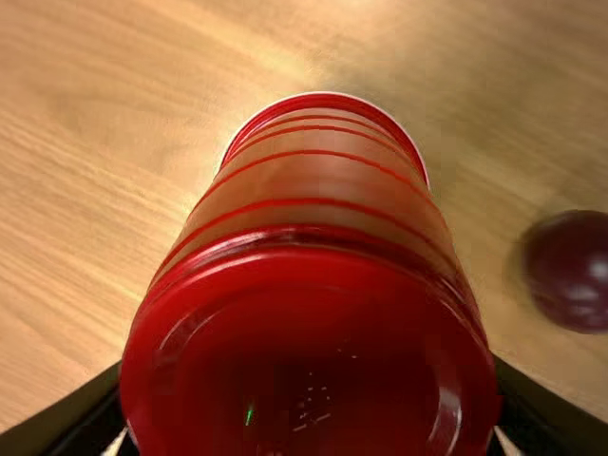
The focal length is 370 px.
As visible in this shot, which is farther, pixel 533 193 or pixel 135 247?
pixel 135 247

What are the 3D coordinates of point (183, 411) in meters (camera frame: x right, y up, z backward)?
(-0.025, -0.037, -0.074)

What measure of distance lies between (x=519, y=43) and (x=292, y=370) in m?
0.17

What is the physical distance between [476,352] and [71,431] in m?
0.07

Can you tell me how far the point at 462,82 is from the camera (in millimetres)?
169

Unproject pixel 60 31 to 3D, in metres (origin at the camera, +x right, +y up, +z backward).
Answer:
(-0.127, 0.100, -0.189)

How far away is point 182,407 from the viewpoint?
0.240 feet

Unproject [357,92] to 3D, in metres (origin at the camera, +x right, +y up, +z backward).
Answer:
(0.024, 0.064, -0.177)

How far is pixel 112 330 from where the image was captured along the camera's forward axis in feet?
0.79

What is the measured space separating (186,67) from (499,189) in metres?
0.17

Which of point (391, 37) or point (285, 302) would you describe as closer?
point (285, 302)

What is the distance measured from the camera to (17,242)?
0.23 metres

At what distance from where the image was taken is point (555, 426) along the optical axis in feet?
0.20

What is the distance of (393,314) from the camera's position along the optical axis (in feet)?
0.20

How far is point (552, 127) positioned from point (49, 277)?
0.30 meters

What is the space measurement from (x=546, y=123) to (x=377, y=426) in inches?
6.33

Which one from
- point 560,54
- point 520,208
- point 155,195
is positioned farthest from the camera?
point 155,195

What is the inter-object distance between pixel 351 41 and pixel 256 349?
0.495 ft

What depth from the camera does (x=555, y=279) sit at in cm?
15.4

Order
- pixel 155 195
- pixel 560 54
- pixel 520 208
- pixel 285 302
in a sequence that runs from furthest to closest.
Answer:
pixel 155 195
pixel 520 208
pixel 560 54
pixel 285 302

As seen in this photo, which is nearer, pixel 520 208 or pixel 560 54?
pixel 560 54

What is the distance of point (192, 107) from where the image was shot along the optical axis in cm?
19.1

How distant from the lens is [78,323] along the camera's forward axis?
0.24 meters
